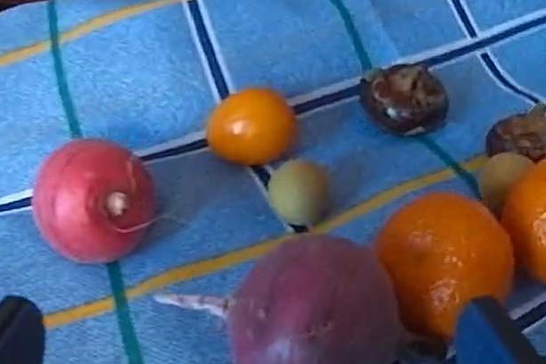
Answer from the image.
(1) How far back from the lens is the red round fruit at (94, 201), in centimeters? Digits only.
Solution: 19.4
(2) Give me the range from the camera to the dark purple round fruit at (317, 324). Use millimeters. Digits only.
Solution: 130
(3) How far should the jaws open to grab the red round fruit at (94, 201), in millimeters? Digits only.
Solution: 49
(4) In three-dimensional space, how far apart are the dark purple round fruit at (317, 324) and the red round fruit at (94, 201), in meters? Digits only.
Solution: 0.101
